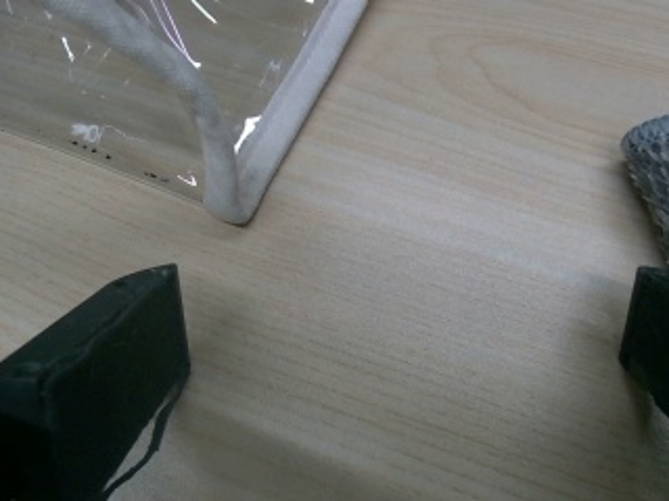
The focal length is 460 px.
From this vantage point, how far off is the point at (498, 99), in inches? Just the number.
5.1
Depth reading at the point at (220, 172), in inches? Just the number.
4.4
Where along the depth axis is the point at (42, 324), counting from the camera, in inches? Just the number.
4.2
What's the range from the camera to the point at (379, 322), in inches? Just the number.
4.0
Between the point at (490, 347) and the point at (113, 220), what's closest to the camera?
point at (490, 347)
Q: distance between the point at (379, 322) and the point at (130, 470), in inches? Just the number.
2.3
